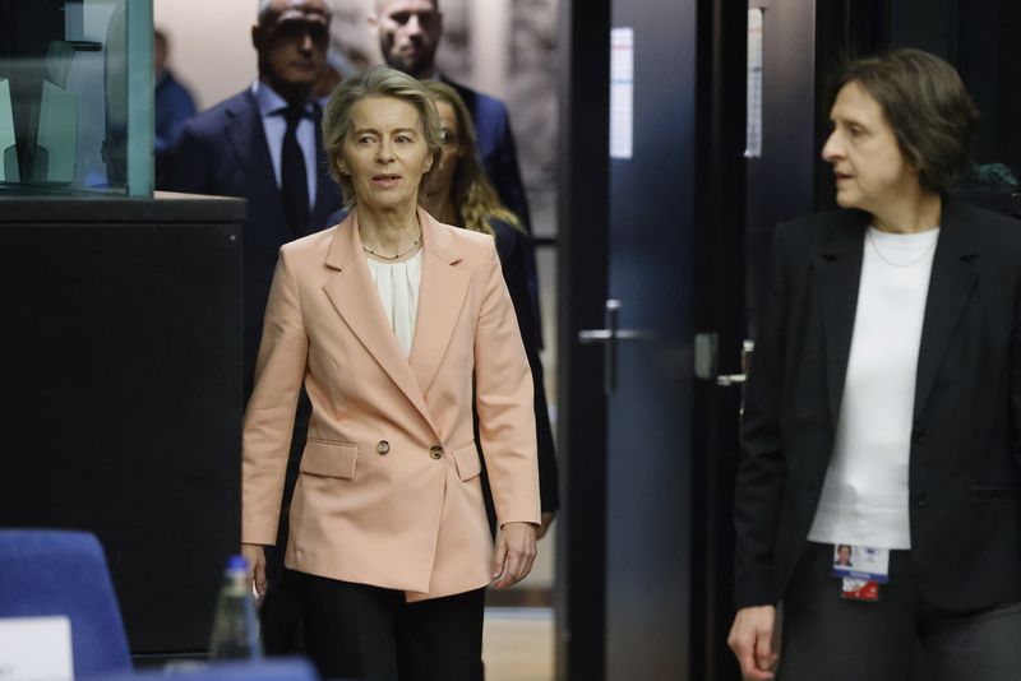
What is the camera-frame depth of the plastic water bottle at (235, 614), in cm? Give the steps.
Edges: (235, 555), (235, 661)
Actual size across the line of sight ≈ 12.7 cm
Apparent size = 661 − 555 = 106 px
Focal length ≈ 3880 px
Distance from the camera = focal length × actual size / apparent size = 3880 × 12.7 / 106 = 464.9 cm
